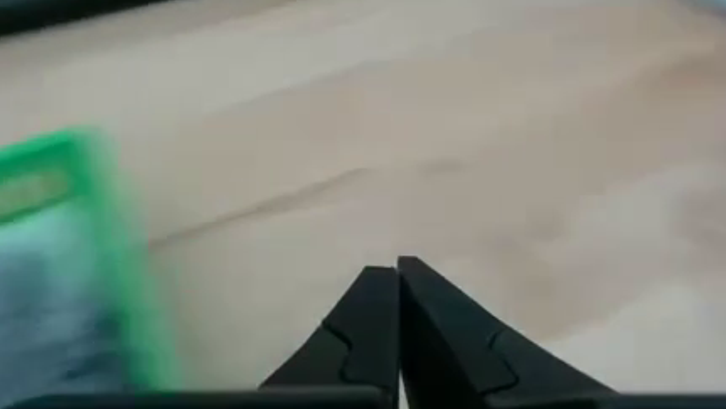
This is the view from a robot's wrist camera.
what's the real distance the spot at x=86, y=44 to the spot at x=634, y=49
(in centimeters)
27.5cm

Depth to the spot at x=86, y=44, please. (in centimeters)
24.0cm

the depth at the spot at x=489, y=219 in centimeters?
23.8cm

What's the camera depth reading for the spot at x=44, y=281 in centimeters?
17.6cm

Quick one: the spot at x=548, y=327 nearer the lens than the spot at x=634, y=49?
Yes

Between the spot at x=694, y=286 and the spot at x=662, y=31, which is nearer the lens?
The spot at x=694, y=286

